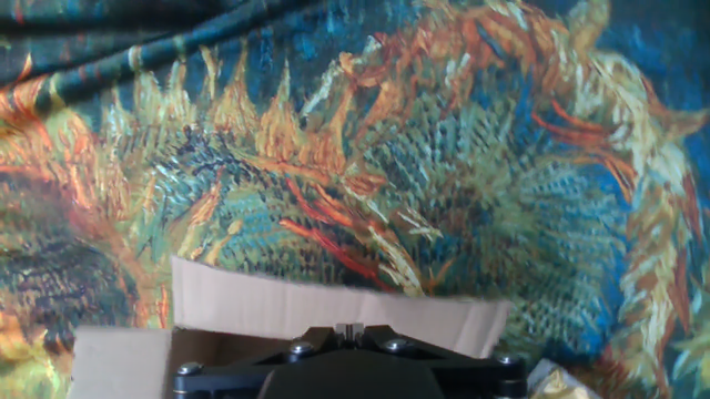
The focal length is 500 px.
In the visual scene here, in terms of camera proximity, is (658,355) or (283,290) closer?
(283,290)

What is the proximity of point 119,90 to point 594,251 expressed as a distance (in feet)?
1.504

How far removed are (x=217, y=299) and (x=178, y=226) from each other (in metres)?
0.179

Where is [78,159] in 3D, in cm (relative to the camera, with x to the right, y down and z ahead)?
(-25.2, -3.2, 45.3)

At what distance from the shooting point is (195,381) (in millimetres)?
112

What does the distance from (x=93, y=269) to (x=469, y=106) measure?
0.373m

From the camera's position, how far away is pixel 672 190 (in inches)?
18.59

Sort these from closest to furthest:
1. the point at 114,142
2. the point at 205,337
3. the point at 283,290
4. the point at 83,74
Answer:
the point at 283,290 → the point at 205,337 → the point at 83,74 → the point at 114,142

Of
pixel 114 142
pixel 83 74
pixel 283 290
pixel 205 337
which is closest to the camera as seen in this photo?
pixel 283 290

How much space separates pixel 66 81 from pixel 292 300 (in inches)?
11.50

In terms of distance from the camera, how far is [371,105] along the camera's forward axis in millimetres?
462

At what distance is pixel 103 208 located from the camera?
45.0 centimetres

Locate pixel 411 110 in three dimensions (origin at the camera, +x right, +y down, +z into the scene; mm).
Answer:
(49, -78, 463)

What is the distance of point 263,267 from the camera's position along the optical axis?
46.1 centimetres

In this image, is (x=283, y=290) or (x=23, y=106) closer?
(x=283, y=290)

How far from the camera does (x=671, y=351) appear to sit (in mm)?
472

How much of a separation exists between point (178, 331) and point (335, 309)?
0.109 m

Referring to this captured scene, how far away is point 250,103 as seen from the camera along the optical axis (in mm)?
459

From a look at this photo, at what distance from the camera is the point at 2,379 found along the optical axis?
1.484ft

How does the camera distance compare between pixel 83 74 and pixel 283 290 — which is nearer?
pixel 283 290

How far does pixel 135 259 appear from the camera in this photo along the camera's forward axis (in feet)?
1.499

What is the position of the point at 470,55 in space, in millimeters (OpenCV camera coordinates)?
(104, -128, 465)

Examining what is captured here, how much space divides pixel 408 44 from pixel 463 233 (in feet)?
0.596
